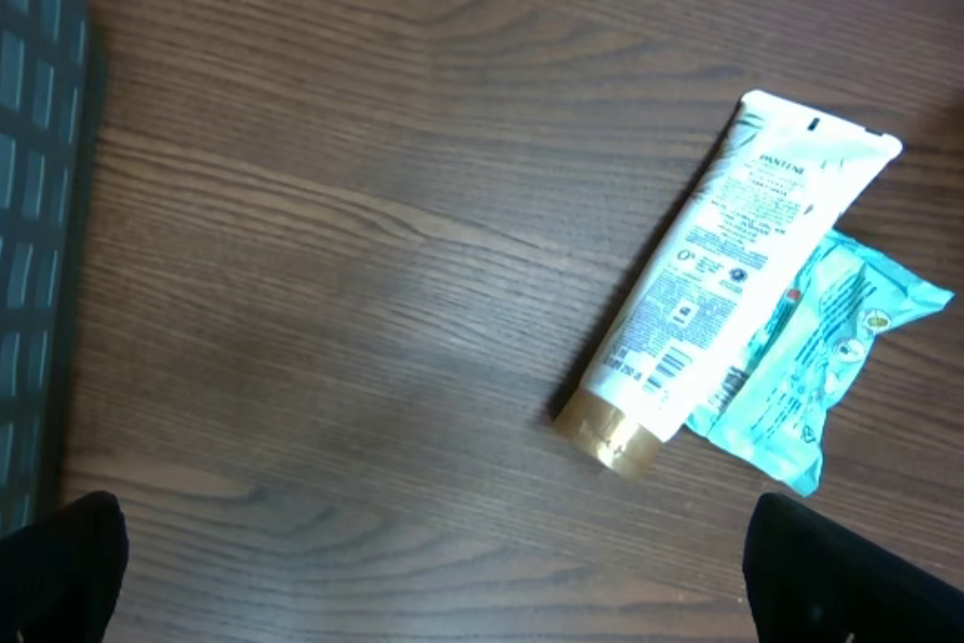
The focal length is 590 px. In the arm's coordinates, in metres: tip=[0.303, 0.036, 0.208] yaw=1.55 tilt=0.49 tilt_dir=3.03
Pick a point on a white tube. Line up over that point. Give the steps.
White tube: pixel (796, 164)
Spot straight below the gripper: (402, 395)
Error right in the picture ≈ 0.192 m
Error up in the picture ≈ 0.119 m
Picture right, in the arm's axes = (cos(yaw), sin(yaw)) = (cos(1.55), sin(1.55)) = (0.021, 1.000)
Picture up, in the arm's axes = (-sin(yaw), cos(yaw)) = (-1.000, 0.021)
Move = error right × picture right + error up × picture up = 0.192 × (0.021, 1.000) + 0.119 × (-1.000, 0.021) = (-0.115, 0.194) m
Goal = tip + move = (0.303, 0.036) + (-0.115, 0.194) = (0.188, 0.230) m
Distance to move = √((-0.115)² + 0.194²) = 0.226 m
Lined up before the move (within 0.02 m)? 0.226 ≥ 0.02, so no
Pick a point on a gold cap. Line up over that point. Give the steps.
Gold cap: pixel (594, 424)
Spot straight below the gripper: (402, 395)
Error right in the picture ≈ 0.089 m
Error up in the picture ≈ -0.009 m
Picture right, in the arm's axes = (cos(yaw), sin(yaw)) = (cos(1.55), sin(1.55)) = (0.021, 1.000)
Picture up, in the arm's axes = (-sin(yaw), cos(yaw)) = (-1.000, 0.021)
Move = error right × picture right + error up × picture up = 0.089 × (0.021, 1.000) + (-0.009) × (-1.000, 0.021) = (0.011, 0.089) m
Goal = tip + move = (0.303, 0.036) + (0.011, 0.089) = (0.314, 0.125) m
Distance to move = √(0.011² + 0.089²) = 0.090 m
Lined up before the move (within 0.02 m)? 0.090 ≥ 0.02, so no
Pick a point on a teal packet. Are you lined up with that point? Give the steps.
Teal packet: pixel (855, 296)
Spot straight below the gripper: (402, 395)
Error right in the picture ≈ 0.216 m
Error up in the picture ≈ 0.053 m
Picture right, in the arm's axes = (cos(yaw), sin(yaw)) = (cos(1.55), sin(1.55)) = (0.021, 1.000)
Picture up, in the arm's axes = (-sin(yaw), cos(yaw)) = (-1.000, 0.021)
Move = error right × picture right + error up × picture up = 0.216 × (0.021, 1.000) + 0.053 × (-1.000, 0.021) = (-0.048, 0.217) m
Goal = tip + move = (0.303, 0.036) + (-0.048, 0.217) = (0.255, 0.253) m
Distance to move = √((-0.048)² + 0.217²) = 0.222 m
Lined up (within 0.02 m)? 0.222 ≥ 0.02, so no
